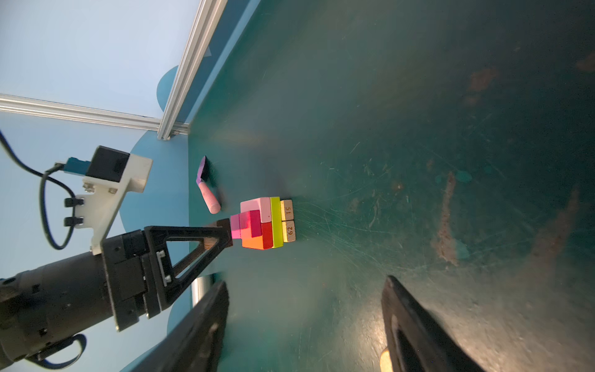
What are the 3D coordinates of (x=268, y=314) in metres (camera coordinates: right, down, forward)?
(-0.048, 0.208, 0.323)

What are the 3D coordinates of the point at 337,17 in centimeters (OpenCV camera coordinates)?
(4.3, -15.8, 23.1)

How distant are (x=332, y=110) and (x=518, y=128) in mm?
150

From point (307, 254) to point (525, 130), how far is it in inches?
8.55

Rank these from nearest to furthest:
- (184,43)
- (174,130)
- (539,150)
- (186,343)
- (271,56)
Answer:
(186,343), (539,150), (271,56), (184,43), (174,130)

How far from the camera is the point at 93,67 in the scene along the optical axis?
1.679ft

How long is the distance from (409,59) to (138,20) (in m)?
0.51

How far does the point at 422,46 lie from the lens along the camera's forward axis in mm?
163

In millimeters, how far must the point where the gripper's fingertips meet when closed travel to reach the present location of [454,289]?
120

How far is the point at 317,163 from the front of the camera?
25.0 cm

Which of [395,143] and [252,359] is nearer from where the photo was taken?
[395,143]

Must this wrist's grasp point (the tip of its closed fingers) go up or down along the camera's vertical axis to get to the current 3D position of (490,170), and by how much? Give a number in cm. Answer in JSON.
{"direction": "up", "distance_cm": 5.1}

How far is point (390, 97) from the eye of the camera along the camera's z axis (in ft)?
0.59

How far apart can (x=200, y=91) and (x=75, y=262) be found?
0.56 metres

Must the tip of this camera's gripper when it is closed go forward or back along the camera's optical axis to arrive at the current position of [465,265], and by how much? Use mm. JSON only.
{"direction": "forward", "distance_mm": 44}

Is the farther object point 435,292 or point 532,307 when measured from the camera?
point 435,292

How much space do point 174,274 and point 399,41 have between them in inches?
10.53

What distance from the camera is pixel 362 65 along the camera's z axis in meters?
0.20

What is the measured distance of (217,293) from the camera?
8.6 cm

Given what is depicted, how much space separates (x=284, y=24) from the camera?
0.31m

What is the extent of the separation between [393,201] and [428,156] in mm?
43

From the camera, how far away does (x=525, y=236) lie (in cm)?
11.8

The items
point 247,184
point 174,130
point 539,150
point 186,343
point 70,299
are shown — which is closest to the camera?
point 186,343

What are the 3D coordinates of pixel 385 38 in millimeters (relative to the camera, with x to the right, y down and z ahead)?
(77, -110, 186)

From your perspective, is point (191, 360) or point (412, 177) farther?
point (412, 177)

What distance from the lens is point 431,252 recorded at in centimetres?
15.4

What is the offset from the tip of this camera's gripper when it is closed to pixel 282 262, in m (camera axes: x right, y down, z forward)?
(-0.023, 0.072, 0.204)
